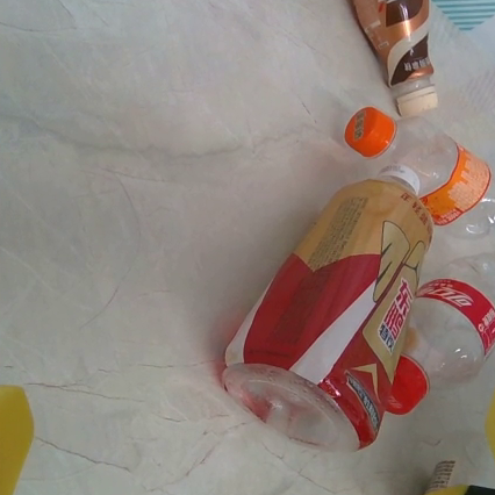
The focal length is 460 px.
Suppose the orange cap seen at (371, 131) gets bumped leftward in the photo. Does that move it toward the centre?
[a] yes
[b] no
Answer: a
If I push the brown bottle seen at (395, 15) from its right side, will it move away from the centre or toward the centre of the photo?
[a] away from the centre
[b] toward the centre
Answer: b
